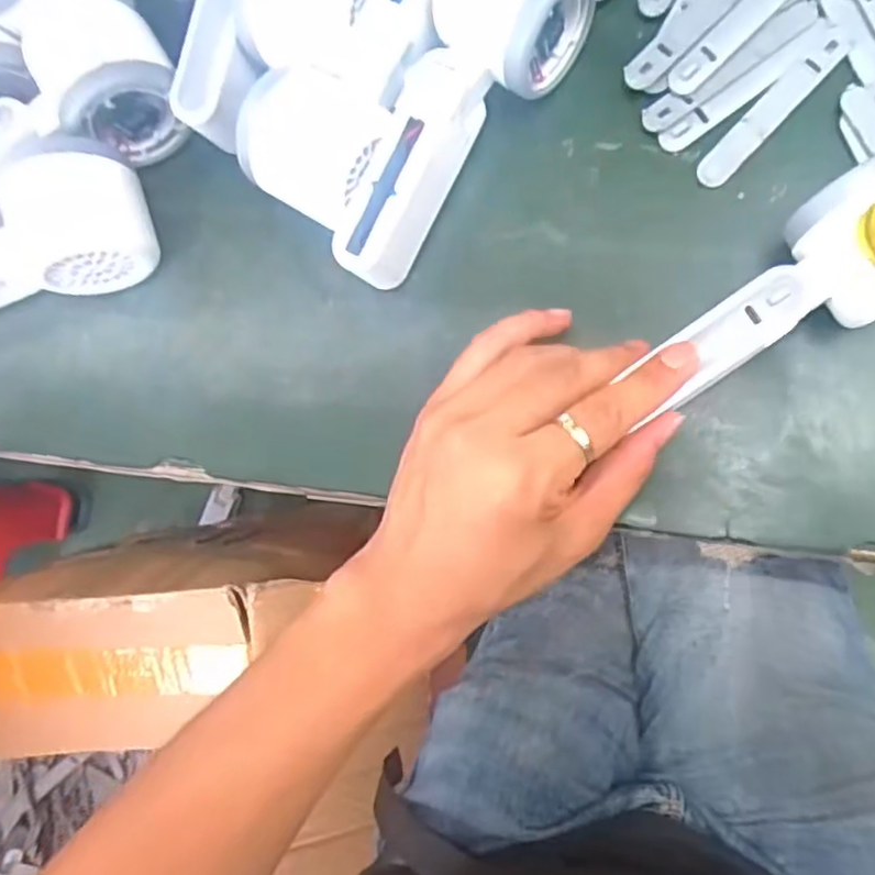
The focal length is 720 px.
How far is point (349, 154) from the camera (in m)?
0.31
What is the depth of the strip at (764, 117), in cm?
33.9
